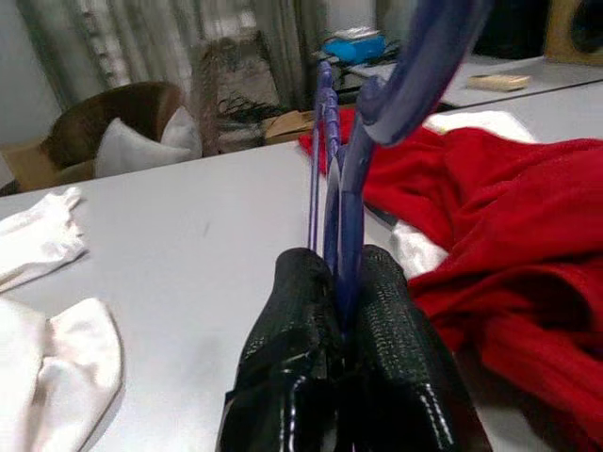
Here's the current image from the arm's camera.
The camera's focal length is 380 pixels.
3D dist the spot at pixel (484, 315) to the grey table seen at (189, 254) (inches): 11.1
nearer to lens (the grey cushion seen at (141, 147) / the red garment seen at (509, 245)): red garment
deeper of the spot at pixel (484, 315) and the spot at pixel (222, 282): spot at pixel (222, 282)
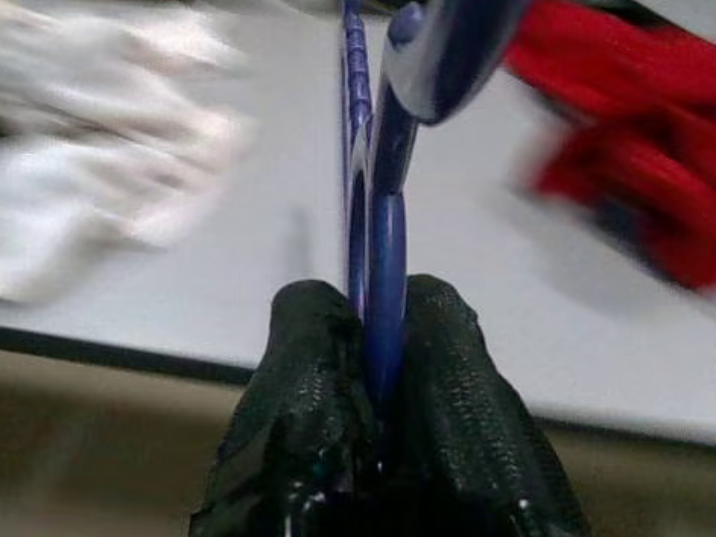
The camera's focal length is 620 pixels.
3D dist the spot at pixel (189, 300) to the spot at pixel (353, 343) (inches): 9.5
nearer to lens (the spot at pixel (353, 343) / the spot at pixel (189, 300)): spot at pixel (353, 343)
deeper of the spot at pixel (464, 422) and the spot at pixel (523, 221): spot at pixel (523, 221)
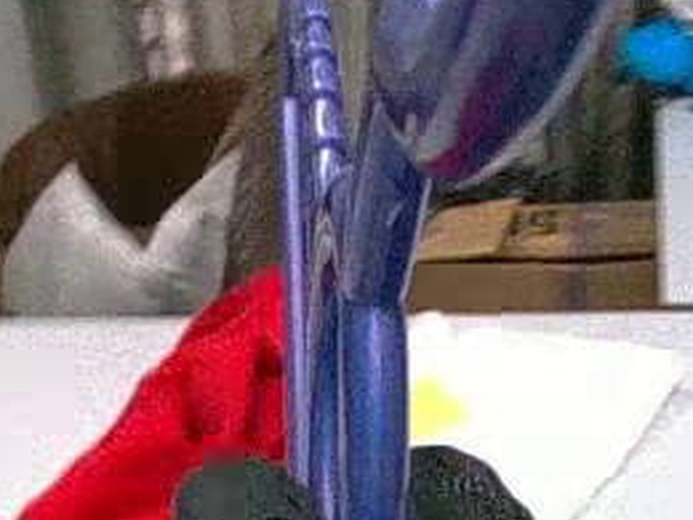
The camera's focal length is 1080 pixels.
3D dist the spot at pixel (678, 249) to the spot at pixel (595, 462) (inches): 14.2
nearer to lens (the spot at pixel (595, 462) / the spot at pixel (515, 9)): spot at pixel (515, 9)
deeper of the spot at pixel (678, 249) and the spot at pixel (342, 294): spot at pixel (678, 249)
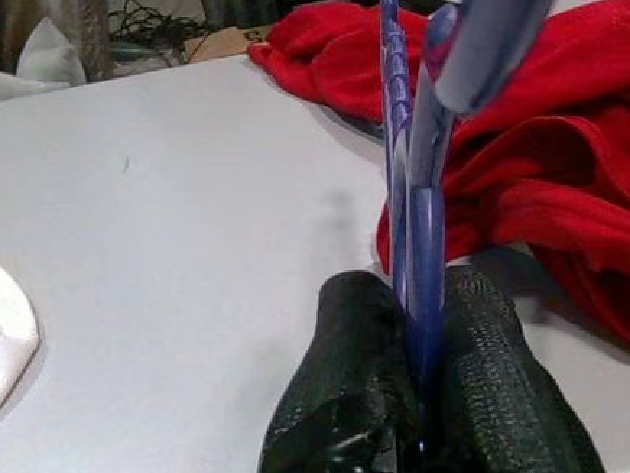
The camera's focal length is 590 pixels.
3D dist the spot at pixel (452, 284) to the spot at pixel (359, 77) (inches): 16.2
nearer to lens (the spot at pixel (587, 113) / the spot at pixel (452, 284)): spot at pixel (452, 284)
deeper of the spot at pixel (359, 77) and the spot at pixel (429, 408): spot at pixel (359, 77)
